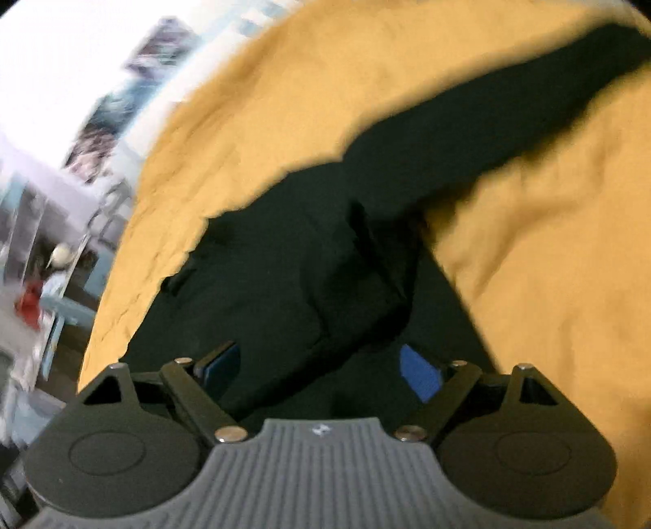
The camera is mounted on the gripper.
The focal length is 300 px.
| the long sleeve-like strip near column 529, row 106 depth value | 16.5 centimetres. |
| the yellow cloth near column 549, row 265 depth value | 12.1 centimetres. |
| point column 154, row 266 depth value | 63.2 centimetres. |
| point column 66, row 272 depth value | 159.4 centimetres. |
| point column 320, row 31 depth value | 92.8 centimetres. |
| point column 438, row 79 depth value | 26.5 centimetres. |
